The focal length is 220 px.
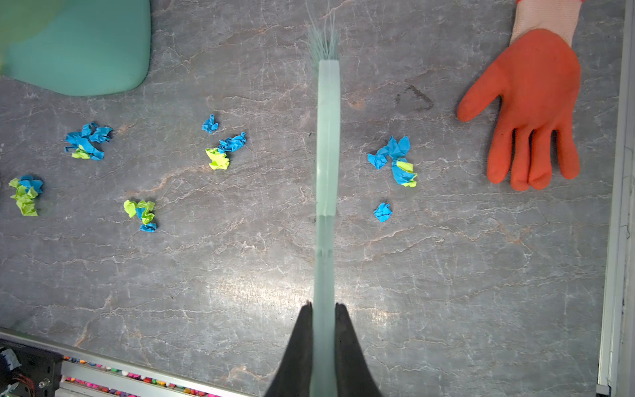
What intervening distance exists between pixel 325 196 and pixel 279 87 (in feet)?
0.93

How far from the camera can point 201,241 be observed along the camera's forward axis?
0.34m

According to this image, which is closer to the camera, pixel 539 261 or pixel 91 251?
pixel 539 261

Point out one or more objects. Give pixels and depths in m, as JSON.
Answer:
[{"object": "brush", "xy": [328, 137], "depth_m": 0.094}]

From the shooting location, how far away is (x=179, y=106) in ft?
1.15

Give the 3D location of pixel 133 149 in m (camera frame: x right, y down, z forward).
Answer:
(-0.305, -0.063, 0.362)

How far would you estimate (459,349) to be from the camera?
0.921 ft

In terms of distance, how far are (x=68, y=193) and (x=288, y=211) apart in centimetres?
38.7

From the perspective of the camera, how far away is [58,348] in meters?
0.37

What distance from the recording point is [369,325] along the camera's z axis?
298 mm

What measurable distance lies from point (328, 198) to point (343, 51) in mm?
292

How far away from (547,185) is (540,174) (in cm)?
2.8

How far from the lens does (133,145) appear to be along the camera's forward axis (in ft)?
1.19

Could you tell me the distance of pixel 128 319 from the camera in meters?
0.35

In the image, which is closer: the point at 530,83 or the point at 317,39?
the point at 530,83

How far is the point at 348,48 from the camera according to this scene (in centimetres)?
31.5

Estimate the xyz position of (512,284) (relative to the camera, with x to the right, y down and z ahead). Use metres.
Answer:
(0.236, 0.108, 0.275)

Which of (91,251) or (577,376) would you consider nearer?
(577,376)
